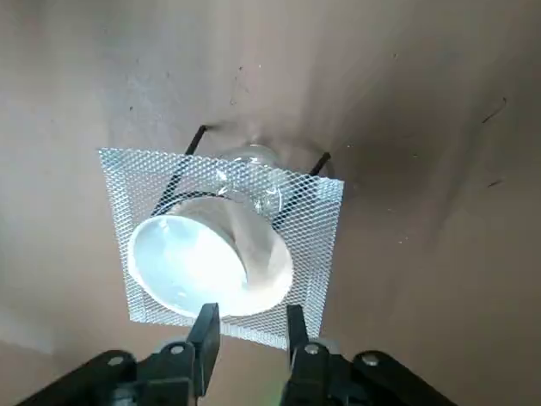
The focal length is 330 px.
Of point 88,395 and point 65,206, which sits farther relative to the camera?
point 65,206

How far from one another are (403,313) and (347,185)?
159 mm

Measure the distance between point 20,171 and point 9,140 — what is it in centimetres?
3.4

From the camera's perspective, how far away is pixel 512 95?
9.30 inches

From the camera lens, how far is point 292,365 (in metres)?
0.10

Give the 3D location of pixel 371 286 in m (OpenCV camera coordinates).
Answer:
(0.104, 0.085, 0.338)

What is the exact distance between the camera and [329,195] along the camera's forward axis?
6.20 inches

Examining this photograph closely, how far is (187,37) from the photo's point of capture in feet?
0.86

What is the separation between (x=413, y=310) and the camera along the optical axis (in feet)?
1.12

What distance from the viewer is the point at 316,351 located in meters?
0.10

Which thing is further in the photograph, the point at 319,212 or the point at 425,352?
the point at 425,352

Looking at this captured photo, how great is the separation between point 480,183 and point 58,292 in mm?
501

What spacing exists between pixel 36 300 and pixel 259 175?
457 mm

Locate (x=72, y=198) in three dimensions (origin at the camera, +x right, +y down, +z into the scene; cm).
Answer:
(-21.5, -0.5, 36.1)

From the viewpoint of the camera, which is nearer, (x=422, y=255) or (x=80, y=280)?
(x=422, y=255)

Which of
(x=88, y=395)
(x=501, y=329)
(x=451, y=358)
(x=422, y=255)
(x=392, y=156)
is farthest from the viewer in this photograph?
(x=451, y=358)

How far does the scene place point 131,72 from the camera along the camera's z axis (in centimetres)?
28.3

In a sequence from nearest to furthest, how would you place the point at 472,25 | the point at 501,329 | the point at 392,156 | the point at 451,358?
the point at 472,25 → the point at 392,156 → the point at 501,329 → the point at 451,358

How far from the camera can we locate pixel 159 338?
444mm

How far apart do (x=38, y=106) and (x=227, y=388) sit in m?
0.42

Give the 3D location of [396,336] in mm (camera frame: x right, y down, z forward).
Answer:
(138, 147, 363)

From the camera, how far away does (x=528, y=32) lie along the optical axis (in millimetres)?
218

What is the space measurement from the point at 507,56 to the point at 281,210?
0.644 ft
